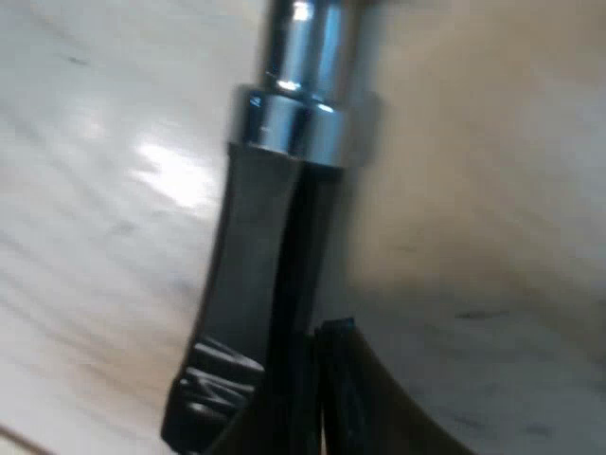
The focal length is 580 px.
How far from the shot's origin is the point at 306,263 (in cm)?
11.6

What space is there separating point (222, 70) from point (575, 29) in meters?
0.074

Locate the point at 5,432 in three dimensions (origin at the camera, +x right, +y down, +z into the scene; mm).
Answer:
(-84, 53, 160)

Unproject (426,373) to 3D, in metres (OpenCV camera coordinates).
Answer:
(0.027, 0.032, 0.138)

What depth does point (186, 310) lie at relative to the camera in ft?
0.470

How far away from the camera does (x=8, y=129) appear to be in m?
0.138

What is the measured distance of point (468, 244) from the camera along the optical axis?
0.427 feet

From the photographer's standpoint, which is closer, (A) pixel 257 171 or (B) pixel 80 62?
(A) pixel 257 171

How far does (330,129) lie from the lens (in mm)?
109

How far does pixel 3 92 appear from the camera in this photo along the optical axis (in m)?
0.136

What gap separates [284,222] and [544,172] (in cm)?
5.8

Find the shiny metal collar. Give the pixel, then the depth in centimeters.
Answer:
(298,123), 10.6 centimeters

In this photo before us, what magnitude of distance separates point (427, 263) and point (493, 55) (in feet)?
0.153

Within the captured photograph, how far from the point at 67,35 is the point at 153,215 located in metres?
0.044

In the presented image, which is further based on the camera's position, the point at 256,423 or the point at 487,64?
the point at 487,64

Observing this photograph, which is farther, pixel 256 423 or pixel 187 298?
pixel 187 298

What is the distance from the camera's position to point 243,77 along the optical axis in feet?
0.422

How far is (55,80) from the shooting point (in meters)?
0.134
